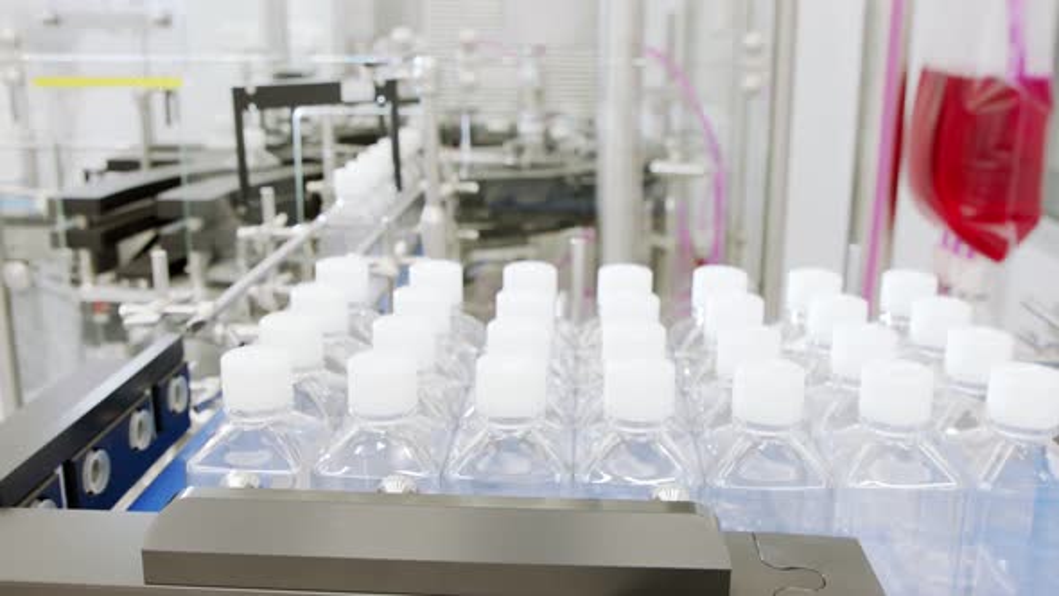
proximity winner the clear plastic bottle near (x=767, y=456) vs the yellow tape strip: clear plastic bottle
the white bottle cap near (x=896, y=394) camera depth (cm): 93.4
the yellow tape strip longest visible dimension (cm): 22.7
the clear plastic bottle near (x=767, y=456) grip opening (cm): 7.0
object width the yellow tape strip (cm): 1.4
